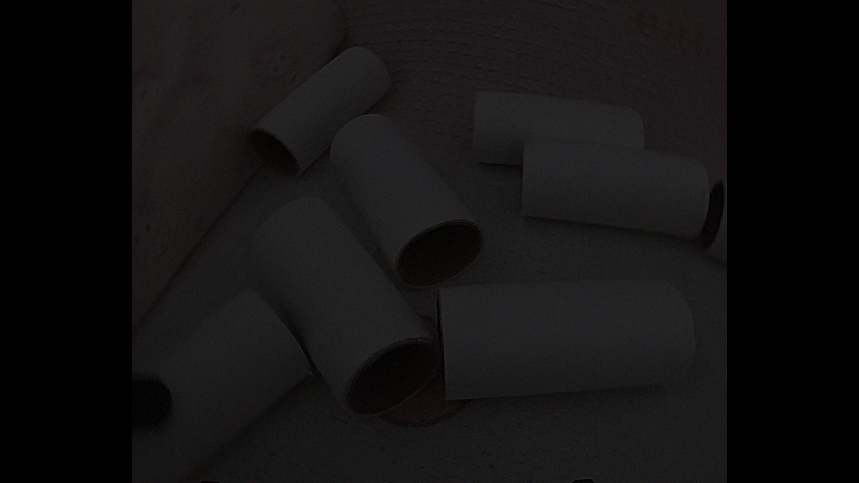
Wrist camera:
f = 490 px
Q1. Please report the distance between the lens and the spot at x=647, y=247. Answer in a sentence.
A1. The camera sees the spot at x=647, y=247 at a depth of 25.6 cm.

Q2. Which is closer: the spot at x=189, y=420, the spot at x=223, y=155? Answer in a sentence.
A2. Comparing the spot at x=189, y=420 and the spot at x=223, y=155, the smaller distance from the camera belongs to the spot at x=189, y=420.

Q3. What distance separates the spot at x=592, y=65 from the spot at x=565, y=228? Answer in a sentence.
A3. The direct distance between the spot at x=592, y=65 and the spot at x=565, y=228 works out to 13.8 cm.

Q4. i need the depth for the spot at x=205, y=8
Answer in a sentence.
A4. As far as I can tell, the spot at x=205, y=8 is 26.9 cm from the camera.

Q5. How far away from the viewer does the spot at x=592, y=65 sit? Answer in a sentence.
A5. The camera sees the spot at x=592, y=65 at a depth of 31.6 cm.

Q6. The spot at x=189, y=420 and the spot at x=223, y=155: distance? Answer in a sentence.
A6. The straight-line distance between the spot at x=189, y=420 and the spot at x=223, y=155 is 15.9 cm.

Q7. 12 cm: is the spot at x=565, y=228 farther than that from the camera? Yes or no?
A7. Yes.

